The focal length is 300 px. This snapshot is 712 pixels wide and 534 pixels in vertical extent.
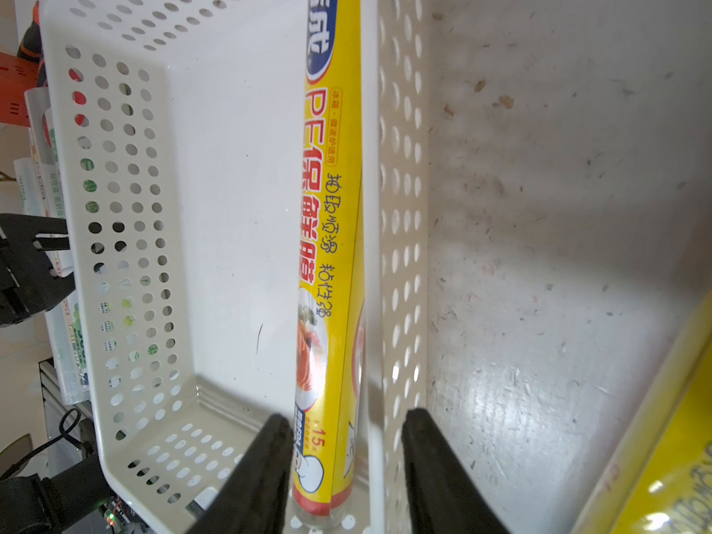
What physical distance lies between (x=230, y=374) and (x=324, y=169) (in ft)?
0.66

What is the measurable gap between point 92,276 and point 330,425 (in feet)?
0.72

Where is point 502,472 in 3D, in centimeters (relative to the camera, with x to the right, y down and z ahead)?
(7.7, 10.2, 16.6)

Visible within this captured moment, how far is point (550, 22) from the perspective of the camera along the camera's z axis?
13.0cm

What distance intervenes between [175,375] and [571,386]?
30.8cm

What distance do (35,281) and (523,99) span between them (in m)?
0.36

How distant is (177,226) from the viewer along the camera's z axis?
0.877 feet

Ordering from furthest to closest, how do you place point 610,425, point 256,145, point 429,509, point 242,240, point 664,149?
1. point 242,240
2. point 256,145
3. point 610,425
4. point 664,149
5. point 429,509

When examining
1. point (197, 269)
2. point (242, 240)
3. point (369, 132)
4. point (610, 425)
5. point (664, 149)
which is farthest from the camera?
point (197, 269)

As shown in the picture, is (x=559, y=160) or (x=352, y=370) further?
(x=352, y=370)

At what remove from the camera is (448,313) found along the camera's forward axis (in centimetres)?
16.6

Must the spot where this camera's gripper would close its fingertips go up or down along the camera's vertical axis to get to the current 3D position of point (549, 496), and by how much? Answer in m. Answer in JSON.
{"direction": "down", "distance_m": 0.058}

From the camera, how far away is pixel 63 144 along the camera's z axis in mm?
206

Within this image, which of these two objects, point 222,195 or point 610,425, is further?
point 222,195

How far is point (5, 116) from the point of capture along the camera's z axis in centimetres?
37.0

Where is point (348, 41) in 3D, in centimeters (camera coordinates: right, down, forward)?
(-0.4, -9.3, 13.1)

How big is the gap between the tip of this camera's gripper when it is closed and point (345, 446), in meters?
0.09

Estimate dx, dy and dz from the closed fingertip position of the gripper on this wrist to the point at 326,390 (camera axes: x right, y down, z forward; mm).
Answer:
(-12, 13, 68)

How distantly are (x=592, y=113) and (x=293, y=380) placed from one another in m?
0.22

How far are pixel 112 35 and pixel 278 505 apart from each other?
0.30 meters

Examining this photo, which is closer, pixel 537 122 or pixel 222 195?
pixel 537 122

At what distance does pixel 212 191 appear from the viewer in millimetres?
238

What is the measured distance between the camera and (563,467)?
152 mm

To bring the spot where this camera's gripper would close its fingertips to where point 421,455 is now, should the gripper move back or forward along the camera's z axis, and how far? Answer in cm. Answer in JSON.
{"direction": "back", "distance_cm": 1.8}

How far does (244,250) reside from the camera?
23.0 cm

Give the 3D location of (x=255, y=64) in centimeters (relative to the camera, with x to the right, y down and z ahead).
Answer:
(-6.9, -12.9, 20.0)

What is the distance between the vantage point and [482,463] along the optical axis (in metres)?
0.17
